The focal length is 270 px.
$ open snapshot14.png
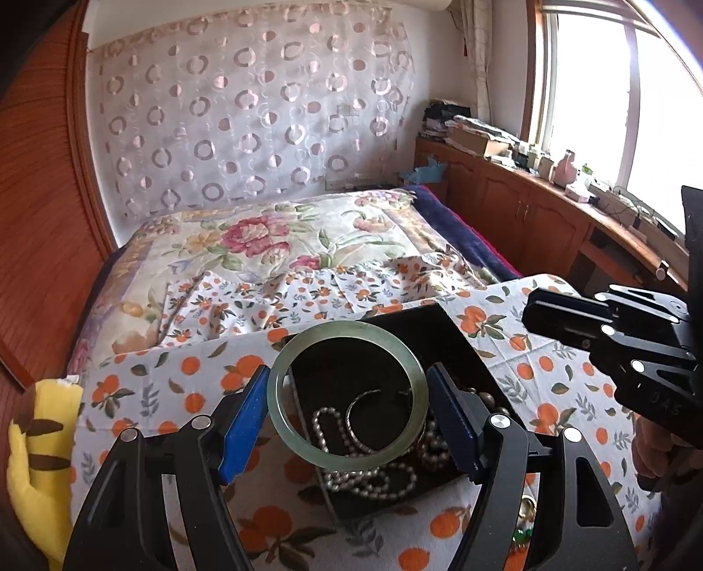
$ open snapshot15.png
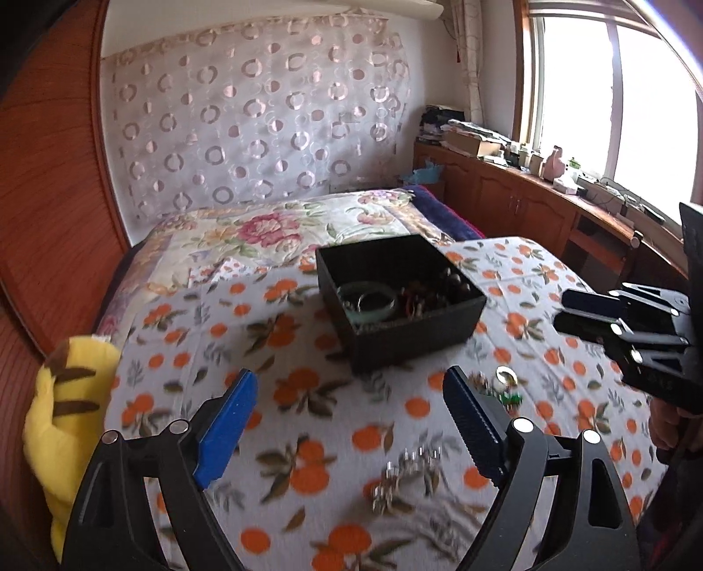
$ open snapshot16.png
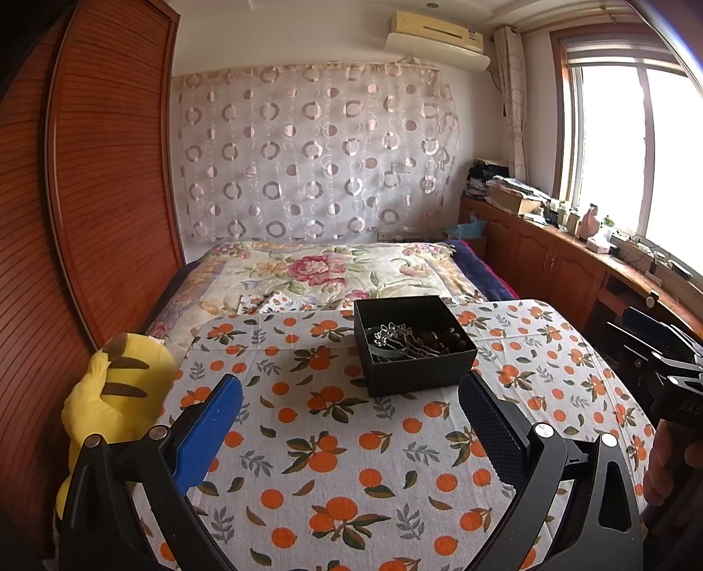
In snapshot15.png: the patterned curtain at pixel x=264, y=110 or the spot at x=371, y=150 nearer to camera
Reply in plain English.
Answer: Between the patterned curtain at pixel x=264, y=110 and the spot at x=371, y=150, the one closer to the camera is the patterned curtain at pixel x=264, y=110.
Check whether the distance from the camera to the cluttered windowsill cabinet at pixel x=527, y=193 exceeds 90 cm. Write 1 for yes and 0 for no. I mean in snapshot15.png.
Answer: 1
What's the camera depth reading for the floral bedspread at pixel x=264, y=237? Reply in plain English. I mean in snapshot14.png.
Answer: The camera is separated from the floral bedspread at pixel x=264, y=237 by 94.8 cm.
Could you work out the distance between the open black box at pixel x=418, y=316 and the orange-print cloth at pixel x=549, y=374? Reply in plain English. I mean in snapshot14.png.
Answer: The direct distance between the open black box at pixel x=418, y=316 and the orange-print cloth at pixel x=549, y=374 works out to 17.1 cm.
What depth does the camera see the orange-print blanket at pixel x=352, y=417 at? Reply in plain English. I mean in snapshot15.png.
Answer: From the look of it, the orange-print blanket at pixel x=352, y=417 is 19.9 cm from the camera.
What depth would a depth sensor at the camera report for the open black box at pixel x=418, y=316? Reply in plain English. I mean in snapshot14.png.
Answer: The open black box at pixel x=418, y=316 is at a depth of 21.0 cm.
